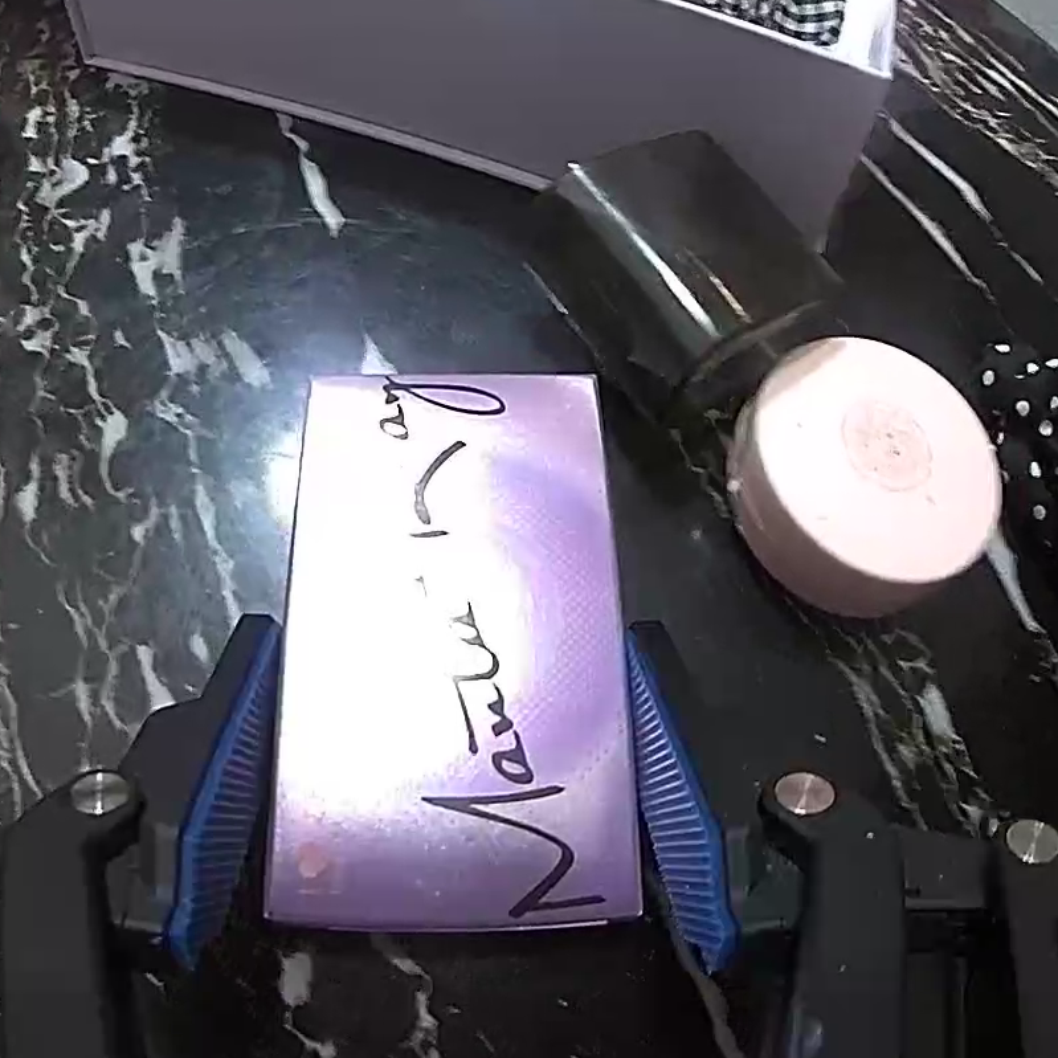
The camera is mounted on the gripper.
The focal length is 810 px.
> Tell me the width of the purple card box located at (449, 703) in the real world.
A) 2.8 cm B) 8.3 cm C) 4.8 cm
C) 4.8 cm
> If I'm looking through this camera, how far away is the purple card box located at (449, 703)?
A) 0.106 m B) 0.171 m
A) 0.106 m
